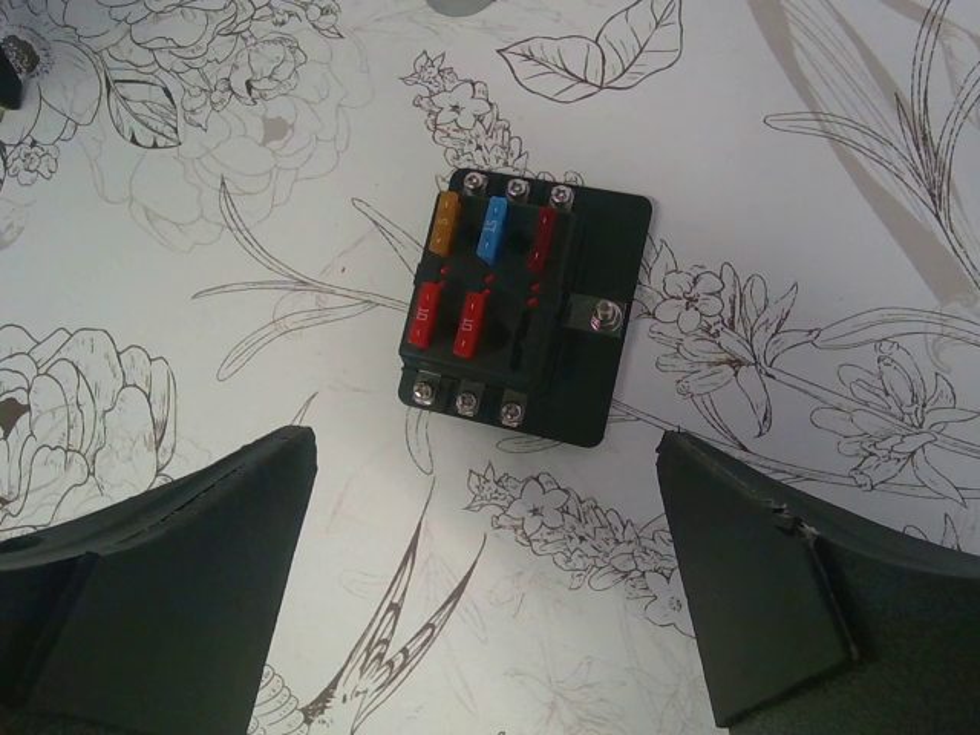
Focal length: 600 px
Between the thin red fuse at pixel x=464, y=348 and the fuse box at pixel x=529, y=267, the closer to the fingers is the thin red fuse.
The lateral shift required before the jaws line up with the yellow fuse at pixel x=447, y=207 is 9 mm to the left.
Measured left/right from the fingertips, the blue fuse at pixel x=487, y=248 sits 3 mm to the right.
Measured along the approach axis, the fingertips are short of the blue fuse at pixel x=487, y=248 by 62 mm.
